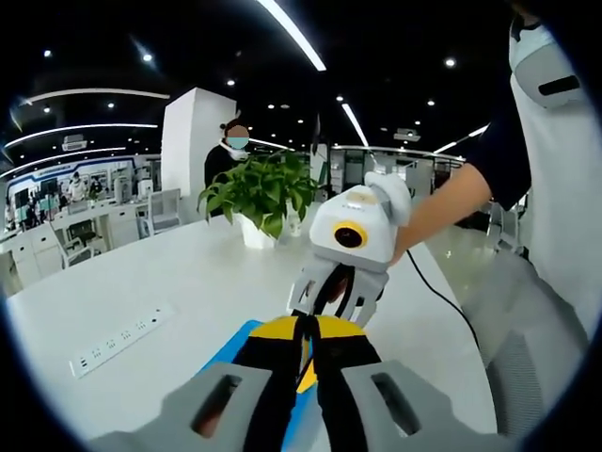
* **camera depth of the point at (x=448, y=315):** 30 cm.
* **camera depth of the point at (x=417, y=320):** 31 cm.
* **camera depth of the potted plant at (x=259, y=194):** 57 cm.
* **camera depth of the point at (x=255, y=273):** 51 cm.
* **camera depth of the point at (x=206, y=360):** 22 cm.
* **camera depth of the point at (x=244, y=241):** 75 cm.
